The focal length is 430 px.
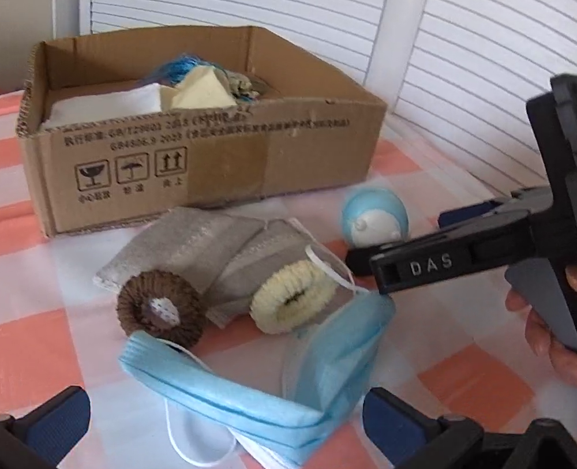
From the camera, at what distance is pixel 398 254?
0.211m

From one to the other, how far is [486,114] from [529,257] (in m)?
0.369

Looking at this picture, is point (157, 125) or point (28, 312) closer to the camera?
point (28, 312)

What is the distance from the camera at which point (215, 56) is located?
476 mm

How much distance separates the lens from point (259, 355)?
0.711 ft

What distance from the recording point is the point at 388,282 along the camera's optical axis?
8.48 inches

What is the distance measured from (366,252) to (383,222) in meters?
0.022

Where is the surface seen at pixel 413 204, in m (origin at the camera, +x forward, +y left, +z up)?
(0.360, -0.108, 0.027)

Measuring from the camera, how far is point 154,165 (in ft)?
0.829

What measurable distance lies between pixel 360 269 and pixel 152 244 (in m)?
0.129

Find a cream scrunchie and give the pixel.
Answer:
(292, 302)

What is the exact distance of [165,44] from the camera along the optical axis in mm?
436

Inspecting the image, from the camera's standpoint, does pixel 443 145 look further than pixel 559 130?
Yes

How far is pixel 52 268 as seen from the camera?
9.17 inches

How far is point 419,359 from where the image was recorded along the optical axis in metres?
0.235

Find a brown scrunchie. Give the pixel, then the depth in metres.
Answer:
[161,311], 0.208 metres

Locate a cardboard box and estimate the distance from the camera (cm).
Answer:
(197, 156), 26.4 cm

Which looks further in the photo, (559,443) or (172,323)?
(172,323)

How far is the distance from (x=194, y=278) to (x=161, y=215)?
78 mm

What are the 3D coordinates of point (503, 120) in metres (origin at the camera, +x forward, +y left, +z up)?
(0.480, -0.271, 0.148)

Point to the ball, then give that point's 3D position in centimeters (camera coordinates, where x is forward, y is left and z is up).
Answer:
(376, 220), at (27.0, -5.6, 1.0)
